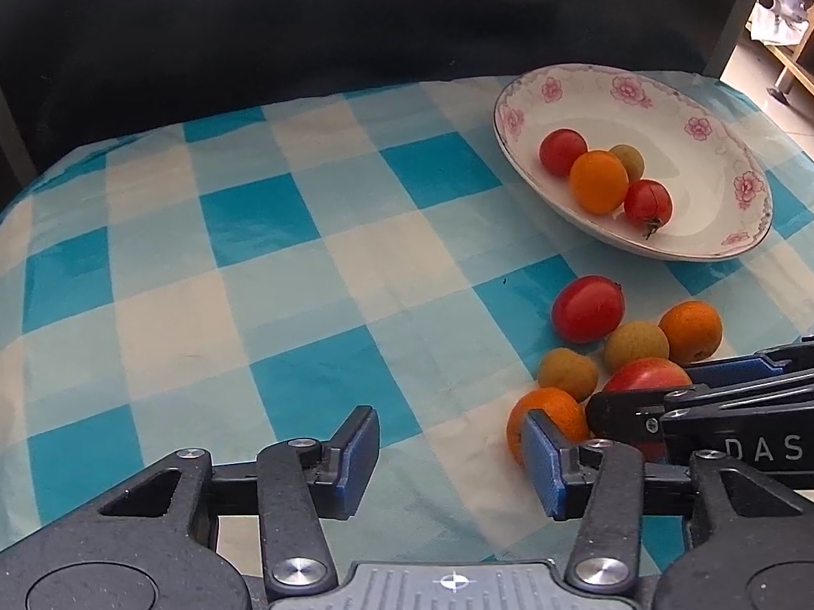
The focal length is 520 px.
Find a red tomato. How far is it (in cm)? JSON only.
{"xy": [586, 310], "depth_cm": 21.6}
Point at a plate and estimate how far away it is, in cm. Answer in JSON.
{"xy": [716, 180], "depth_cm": 30.2}
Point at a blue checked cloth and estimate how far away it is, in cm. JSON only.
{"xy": [224, 282], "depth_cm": 21.9}
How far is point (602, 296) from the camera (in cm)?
21.8
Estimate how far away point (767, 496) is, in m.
0.076
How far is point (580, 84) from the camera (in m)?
0.323
